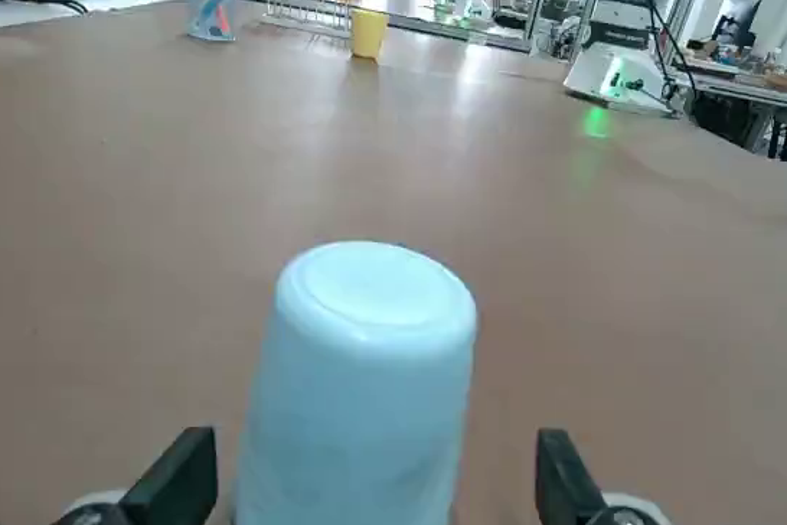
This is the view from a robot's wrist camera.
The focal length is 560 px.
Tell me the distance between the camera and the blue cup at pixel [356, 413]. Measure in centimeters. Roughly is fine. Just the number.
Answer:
14
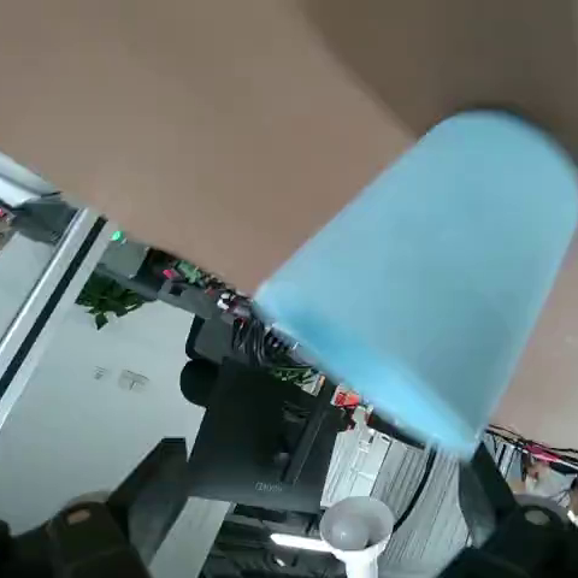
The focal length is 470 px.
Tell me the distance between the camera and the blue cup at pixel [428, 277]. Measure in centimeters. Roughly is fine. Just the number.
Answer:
11
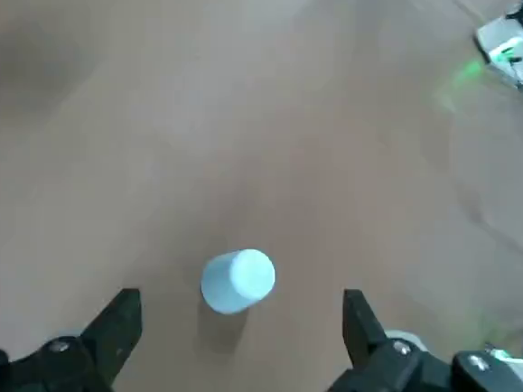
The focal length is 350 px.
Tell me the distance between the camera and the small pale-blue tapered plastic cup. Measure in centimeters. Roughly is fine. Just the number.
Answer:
39
